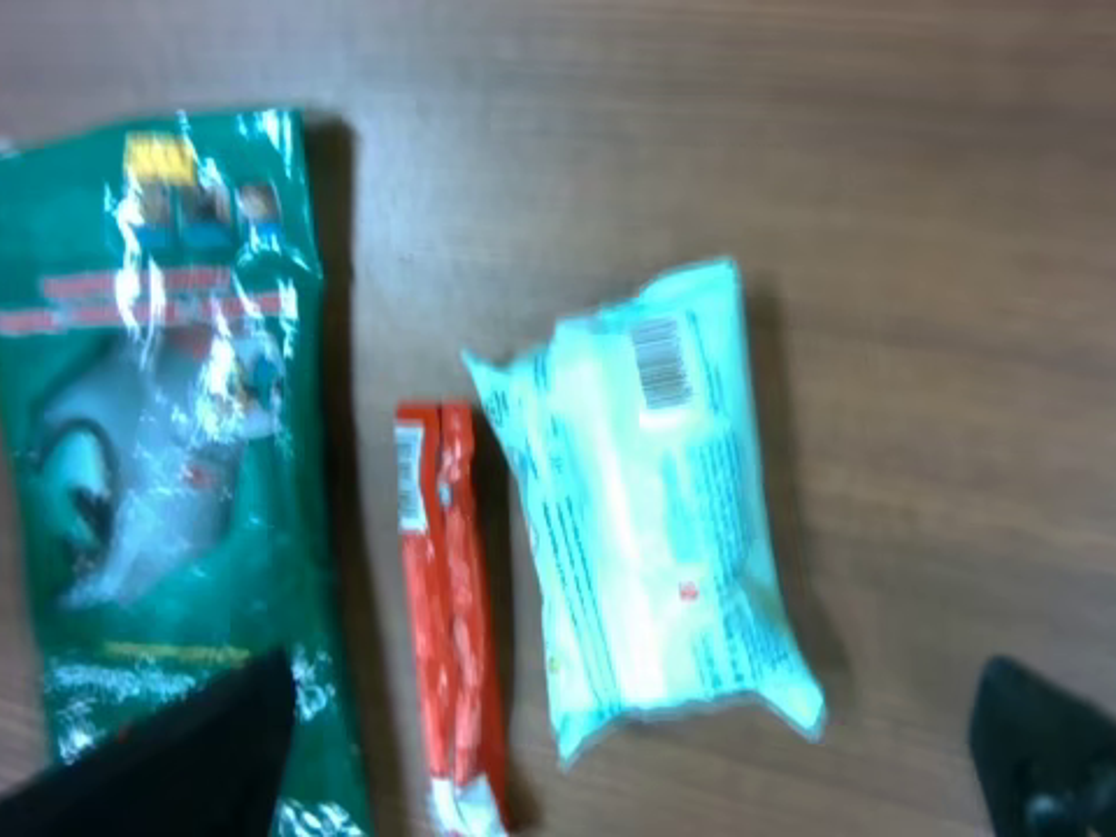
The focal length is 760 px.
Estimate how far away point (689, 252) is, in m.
0.22
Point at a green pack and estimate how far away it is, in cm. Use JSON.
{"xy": [152, 256], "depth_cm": 23.8}
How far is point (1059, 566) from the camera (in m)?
0.20
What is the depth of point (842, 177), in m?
0.21
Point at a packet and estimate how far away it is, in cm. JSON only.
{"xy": [621, 405], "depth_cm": 19.3}
